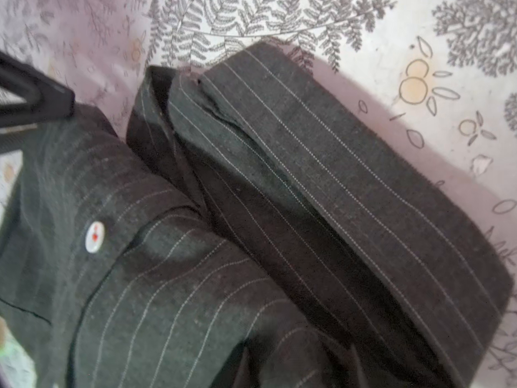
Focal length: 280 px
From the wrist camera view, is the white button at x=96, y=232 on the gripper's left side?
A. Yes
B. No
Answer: A
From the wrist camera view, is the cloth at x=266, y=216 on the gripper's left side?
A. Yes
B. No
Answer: A
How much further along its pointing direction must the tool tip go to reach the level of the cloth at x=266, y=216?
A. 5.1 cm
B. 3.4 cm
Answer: A
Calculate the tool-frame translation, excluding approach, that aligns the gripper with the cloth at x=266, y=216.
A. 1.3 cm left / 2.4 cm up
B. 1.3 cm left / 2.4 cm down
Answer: A
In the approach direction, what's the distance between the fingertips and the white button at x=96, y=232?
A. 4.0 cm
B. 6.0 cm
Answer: A
